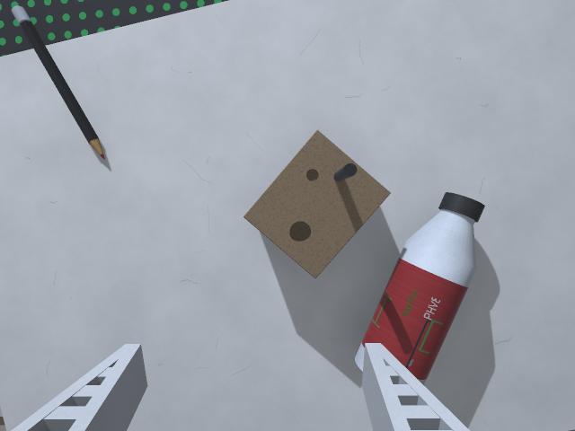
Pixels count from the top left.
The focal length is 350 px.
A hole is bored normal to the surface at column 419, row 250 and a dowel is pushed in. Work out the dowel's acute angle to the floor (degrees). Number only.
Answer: 35
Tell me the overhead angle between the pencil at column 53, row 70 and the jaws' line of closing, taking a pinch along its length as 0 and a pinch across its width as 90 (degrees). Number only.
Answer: 61
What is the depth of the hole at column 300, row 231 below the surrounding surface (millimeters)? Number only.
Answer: 9
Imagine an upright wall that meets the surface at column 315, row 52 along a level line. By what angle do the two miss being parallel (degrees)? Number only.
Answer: 90
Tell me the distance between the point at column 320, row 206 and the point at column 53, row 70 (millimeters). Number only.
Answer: 256
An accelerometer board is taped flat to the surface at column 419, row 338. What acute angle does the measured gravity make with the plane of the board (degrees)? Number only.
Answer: 89
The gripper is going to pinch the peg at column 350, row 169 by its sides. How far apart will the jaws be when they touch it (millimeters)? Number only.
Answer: 7
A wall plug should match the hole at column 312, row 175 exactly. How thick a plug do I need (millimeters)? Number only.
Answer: 9
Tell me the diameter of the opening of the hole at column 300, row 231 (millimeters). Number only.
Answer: 16
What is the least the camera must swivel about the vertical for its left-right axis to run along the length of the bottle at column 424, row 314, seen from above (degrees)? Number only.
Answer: 67
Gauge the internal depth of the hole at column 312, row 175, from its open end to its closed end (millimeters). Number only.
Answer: 4
